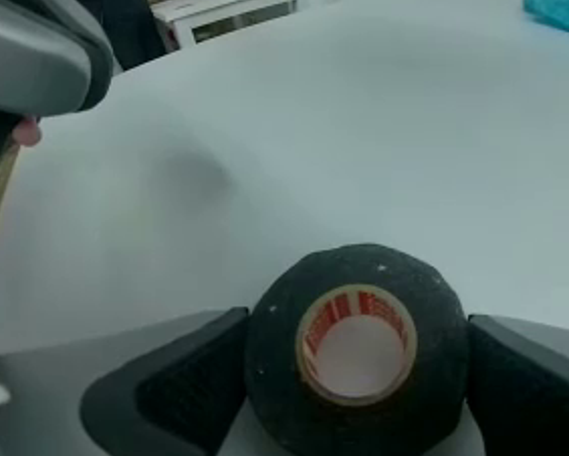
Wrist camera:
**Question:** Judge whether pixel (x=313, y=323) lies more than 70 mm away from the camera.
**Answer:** Yes

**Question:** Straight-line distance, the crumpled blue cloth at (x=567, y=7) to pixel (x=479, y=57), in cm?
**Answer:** Somewhere around 24.1 cm.

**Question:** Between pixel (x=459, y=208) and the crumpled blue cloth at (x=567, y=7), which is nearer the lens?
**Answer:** Should be pixel (x=459, y=208).

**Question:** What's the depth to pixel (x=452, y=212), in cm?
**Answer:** It's 13.4 cm away.

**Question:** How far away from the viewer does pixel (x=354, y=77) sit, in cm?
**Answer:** 25.9 cm, roughly.

